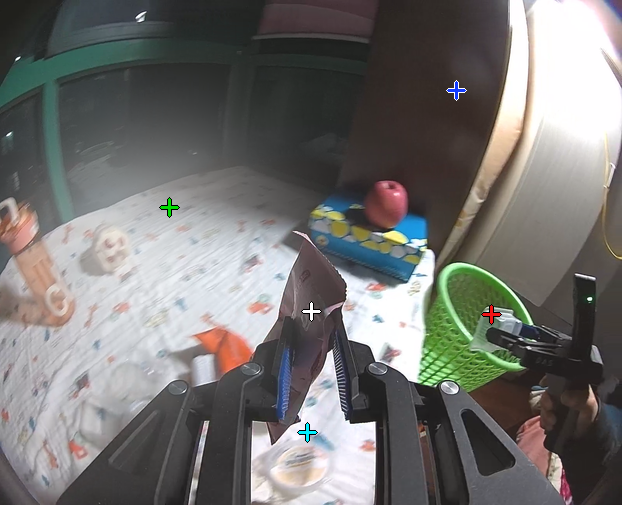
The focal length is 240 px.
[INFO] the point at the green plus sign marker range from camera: 54.2 cm
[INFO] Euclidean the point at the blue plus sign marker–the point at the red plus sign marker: 43.5 cm
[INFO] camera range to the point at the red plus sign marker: 22.8 cm
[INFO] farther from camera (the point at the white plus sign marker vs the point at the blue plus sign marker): the point at the blue plus sign marker
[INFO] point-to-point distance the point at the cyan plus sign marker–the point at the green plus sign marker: 59.4 cm
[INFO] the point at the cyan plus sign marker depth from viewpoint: 22.7 cm
